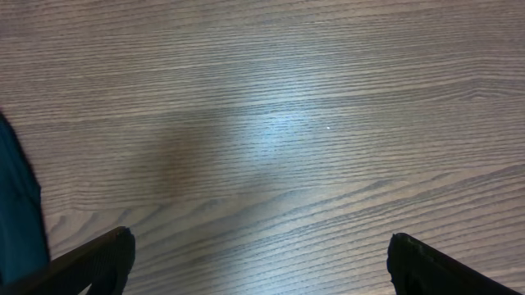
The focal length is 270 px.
The black garment at (25,257): how far in front of the fingers, along the direction the hand points in cm? No need to be exact. Answer in a sentence.
Counting only the direction the gripper points, the black garment at (25,257) is ahead of the jaw tips by 11 cm.

For the fingers to point straight at the black garment at (25,257), how much horizontal and vertical travel is needed in cm? No need to be exact. Answer in a sentence.
The alignment correction needed for the black garment at (25,257) in the gripper's frame is 23 cm left and 13 cm down.

